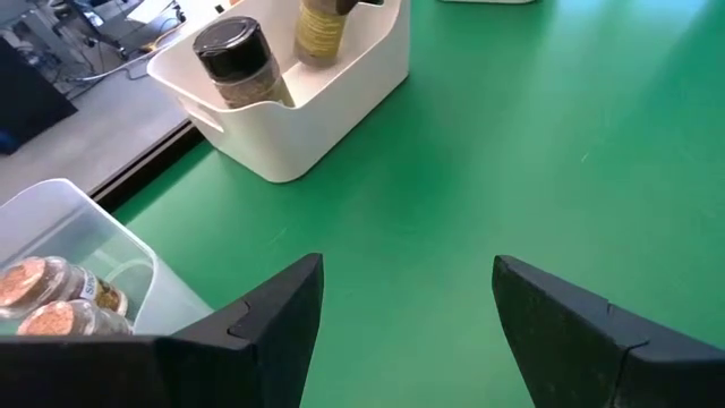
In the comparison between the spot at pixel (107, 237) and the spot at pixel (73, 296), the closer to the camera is the spot at pixel (73, 296).
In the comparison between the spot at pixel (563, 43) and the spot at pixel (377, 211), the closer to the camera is the spot at pixel (377, 211).
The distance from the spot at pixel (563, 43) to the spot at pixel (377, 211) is 9.7 inches.
